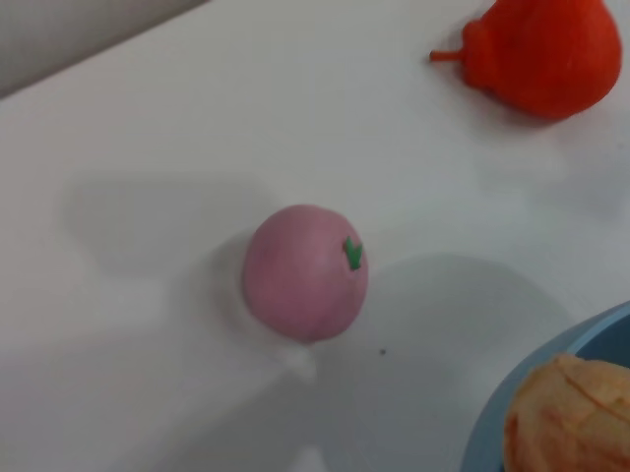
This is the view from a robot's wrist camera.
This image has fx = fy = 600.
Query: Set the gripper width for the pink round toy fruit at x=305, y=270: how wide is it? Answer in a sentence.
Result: A gripper closing on the pink round toy fruit at x=305, y=270 needs an opening of about 59 mm.
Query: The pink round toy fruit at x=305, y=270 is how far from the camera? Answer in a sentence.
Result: From the lens, the pink round toy fruit at x=305, y=270 is about 253 mm away.
